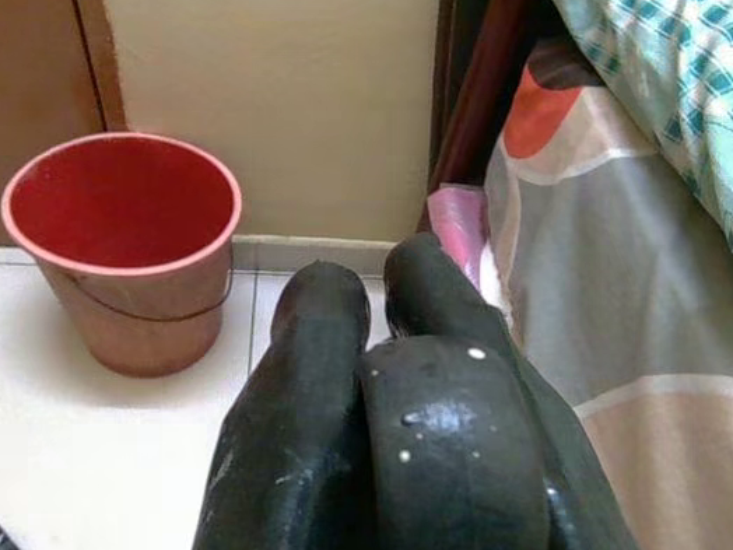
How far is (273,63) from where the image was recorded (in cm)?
74.8

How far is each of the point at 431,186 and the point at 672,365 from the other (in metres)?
0.455

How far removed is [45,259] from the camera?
0.659 meters

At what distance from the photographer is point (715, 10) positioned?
15.54 inches

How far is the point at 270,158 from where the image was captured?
2.830 feet

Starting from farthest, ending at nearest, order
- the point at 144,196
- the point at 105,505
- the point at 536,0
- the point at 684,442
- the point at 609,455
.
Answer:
the point at 144,196
the point at 105,505
the point at 536,0
the point at 609,455
the point at 684,442

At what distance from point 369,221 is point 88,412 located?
518 mm

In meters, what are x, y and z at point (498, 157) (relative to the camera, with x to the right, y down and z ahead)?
(0.147, -0.132, 0.648)

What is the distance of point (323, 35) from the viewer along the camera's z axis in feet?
2.359

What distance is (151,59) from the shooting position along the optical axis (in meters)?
0.736

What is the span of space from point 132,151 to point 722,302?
73.1 cm

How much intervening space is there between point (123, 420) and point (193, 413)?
9.8 centimetres

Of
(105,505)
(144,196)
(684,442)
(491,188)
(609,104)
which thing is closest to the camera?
(684,442)

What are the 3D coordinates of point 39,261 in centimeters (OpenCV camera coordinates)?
(-39.2, -1.7, 67.8)

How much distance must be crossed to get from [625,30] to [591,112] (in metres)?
0.068

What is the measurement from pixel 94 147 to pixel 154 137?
84 mm

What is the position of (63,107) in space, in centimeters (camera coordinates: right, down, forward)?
(-42.2, -23.5, 78.3)

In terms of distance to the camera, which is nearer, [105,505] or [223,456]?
[223,456]

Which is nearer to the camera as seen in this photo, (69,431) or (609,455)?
(609,455)

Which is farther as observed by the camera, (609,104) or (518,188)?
(518,188)

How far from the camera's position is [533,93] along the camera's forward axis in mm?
571

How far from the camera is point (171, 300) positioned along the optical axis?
72.6cm

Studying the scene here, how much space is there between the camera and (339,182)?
899mm
